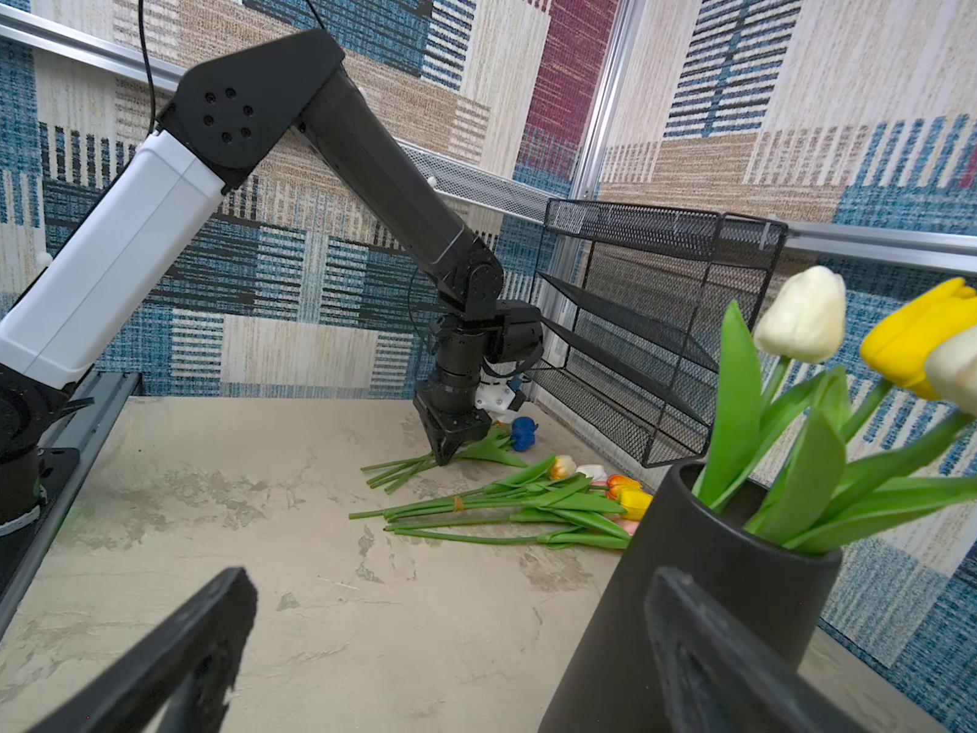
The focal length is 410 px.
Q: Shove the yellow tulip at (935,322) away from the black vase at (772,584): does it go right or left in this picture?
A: right
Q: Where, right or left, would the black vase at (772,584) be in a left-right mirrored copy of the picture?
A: left
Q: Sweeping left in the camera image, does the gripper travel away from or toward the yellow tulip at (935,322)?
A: away from
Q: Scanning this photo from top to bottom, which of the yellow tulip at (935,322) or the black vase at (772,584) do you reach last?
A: the black vase
